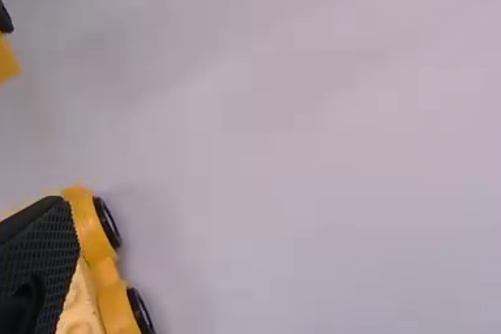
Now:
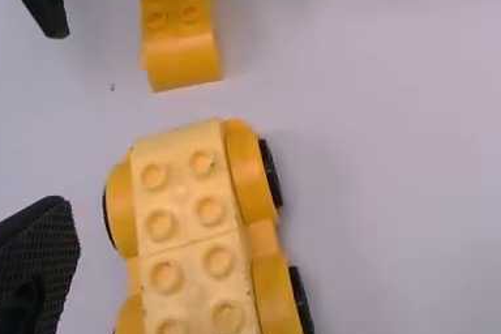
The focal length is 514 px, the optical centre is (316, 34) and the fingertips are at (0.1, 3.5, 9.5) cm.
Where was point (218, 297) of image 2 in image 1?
[70, 320]
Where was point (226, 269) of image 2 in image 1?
[74, 300]
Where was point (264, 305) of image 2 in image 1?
[108, 320]
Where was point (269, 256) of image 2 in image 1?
[111, 285]
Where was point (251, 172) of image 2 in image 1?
[88, 226]
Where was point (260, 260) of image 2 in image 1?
[103, 288]
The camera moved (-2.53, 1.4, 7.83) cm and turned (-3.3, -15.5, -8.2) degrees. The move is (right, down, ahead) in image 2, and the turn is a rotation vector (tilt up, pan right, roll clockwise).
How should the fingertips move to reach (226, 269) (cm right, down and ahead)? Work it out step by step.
In image 1: (74, 300)
Lens distortion: small
Corrected for the turn = (74, 300) rotated by (3.3, 15.5, 8.2) degrees = (203, 219)
Shift in y = 219 - 269 = -50 px
Pixels from centre = 219 - 34 = 185 px
Depth = (focal length * move down - pixels from centre * move ahead) / shift = (514 * 1.4 - 185 * 7.83) / (-50) = (719.6 - 1448.55) / (-50) = -728.95 / (-50) = 14.6 cm
Right of the camera = (x - centre x) * depth / focal length = (226 - 316) * 14.6 / 514 = -2.6 cm
Down from the camera = (y - centre y) * depth / focal length = (269 - 34) * 14.6 / 514 = 6.7 cm
From the fingertips = (right, down, depth) - fingertips = (-2.6, 6.7, 14.6) - (0.1, 3.5, 9.5) = (-2.7, 3.2, 5.1) cm
Would the fingertips close on that exact spot? no
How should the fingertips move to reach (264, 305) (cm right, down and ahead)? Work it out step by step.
In image 1: (108, 320)
Lens distortion: small
Corrected for the turn = (108, 320) rotated by (3.3, 15.5, 8.2) degrees = (228, 243)
Shift in y = 243 - 305 = -62 px
Pixels from centre = 243 - 34 = 209 px
Depth = (focal length * move down - pixels from centre * move ahead) / shift = (514 * 1.4 - 209 * 7.83) / (-62) = (719.6 - 1636.47) / (-62) = -916.87 / (-62) = 14.8 cm
Right of the camera = (x - centre x) * depth / focal length = (264 - 316) * 14.8 / 514 = -1.5 cm
Down from the camera = (y - centre y) * depth / focal length = (305 - 34) * 14.8 / 514 = 7.8 cm
From the fingertips = (right, down, depth) - fingertips = (-1.5, 7.8, 14.8) - (0.1, 3.5, 9.5) = (-1.6, 4.3, 5.3) cm
Would the fingertips close on that exact spot? no
